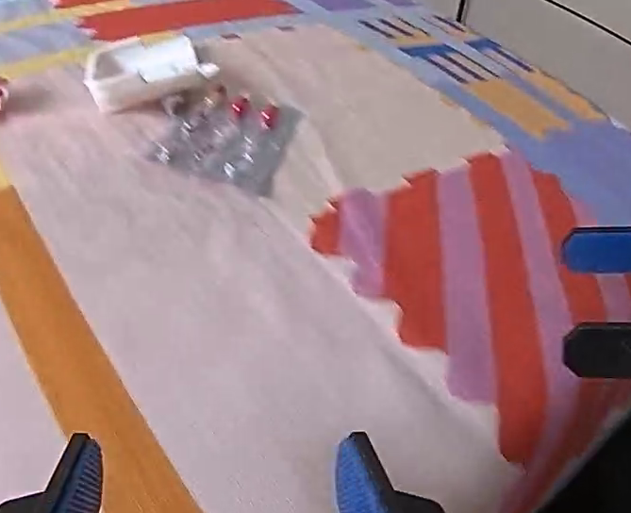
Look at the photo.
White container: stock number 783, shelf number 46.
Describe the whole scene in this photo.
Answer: A wide surface is covered with a colourful patterned cloth, with pale pink and beige areas, an orange stripe, and a jagged shape striped in red and pink. Towards the back there is a small white container, and next to it a clear plastic packet with some red-tipped items. Black and blue gripper parts show at the bottom and right edges.
From this vantage point, how far off is the spot at pixel (292, 386)? [m] Roughly is fine.
Answer: 0.18 meters
Compared with the patterned bed near (109, 265), is the spot at pixel (253, 92) closer to the camera? (Y/N)
Answer: N
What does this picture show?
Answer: It shows a white container and a clear plastic packet lying on a colourful patterned cloth, seen from a camera mounted by a gripper.
How much distance separates the camera from the spot at pixel (589, 17)? [m] Roughly is fine.
Answer: 1.49 meters
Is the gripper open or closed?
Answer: The gripper is open.
Is the camera closer to the spot at pixel (436, 193) than to the spot at pixel (523, 93)? (Y/N)
Answer: Y
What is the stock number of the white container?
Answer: The white container's stock number is 783.
